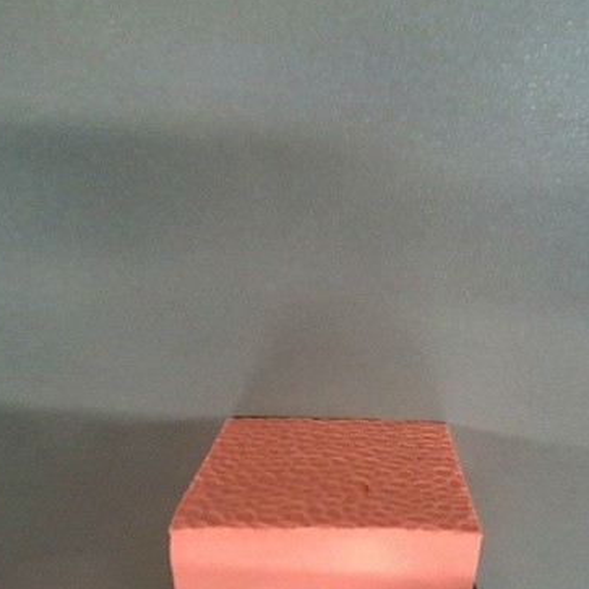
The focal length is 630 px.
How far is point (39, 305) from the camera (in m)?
0.163
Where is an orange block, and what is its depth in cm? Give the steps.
Pixel: (326, 534)
Edge pixels: (174, 581), (472, 581)
Apparent size = 472 - 174 = 298 px
True size ~ 5.8 cm
Distance from the camera = focal length * true size / apparent size = 630 * 5.8 / 298 = 12.3 cm
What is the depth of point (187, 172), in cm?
15.1
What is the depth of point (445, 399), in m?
0.171
